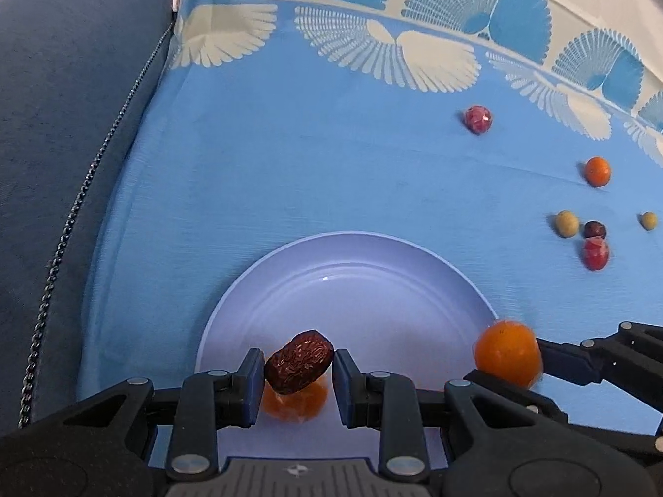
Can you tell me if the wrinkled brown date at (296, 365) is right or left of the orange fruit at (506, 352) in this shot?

left

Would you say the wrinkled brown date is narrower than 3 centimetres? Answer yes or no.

yes

